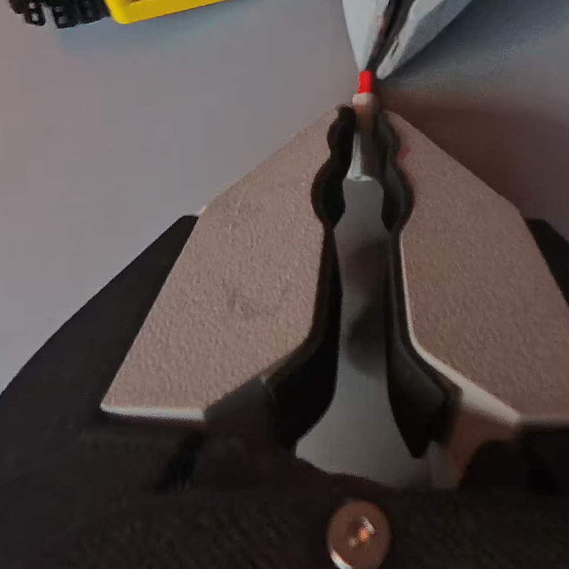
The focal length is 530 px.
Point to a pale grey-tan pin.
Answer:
(361, 145)

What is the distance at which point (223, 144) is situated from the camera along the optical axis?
15.0 centimetres

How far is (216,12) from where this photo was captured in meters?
0.15

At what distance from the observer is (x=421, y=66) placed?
14.3 centimetres

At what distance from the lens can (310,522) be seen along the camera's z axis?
58 millimetres

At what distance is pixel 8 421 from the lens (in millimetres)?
74

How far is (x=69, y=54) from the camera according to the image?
0.502 ft
